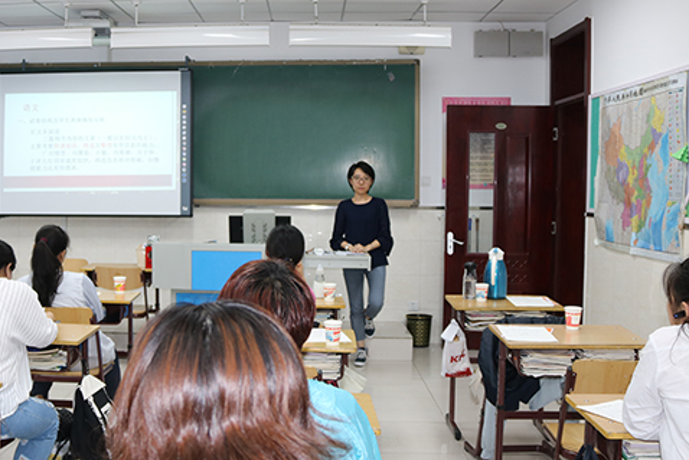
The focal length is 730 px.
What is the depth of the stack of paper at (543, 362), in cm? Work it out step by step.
Edges: (519, 357), (575, 357)
Actual size ≈ 24.8 cm
Size in pixels = 575 - 519 = 56 px
Distance = focal length × actual size / size in pixels = 730 × 24.8 / 56 = 323.3 cm
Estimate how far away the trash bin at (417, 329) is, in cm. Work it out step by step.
Edges: (419, 312), (419, 347)
Actual size ≈ 32.1 cm
Size in pixels = 347 - 312 = 35 px
Distance = focal length × actual size / size in pixels = 730 × 32.1 / 35 = 669.5 cm
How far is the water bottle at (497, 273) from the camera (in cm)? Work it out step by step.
Edges: (495, 247), (495, 299)
Actual size ≈ 30.3 cm
Size in pixels = 299 - 247 = 52 px
Distance = focal length × actual size / size in pixels = 730 × 30.3 / 52 = 425.4 cm
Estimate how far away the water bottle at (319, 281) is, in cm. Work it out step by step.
Edges: (319, 264), (317, 298)
Actual size ≈ 22.1 cm
Size in pixels = √((319 - 317)² + (298 - 264)²) = 34 px
Distance = focal length × actual size / size in pixels = 730 × 22.1 / 34 = 474.5 cm
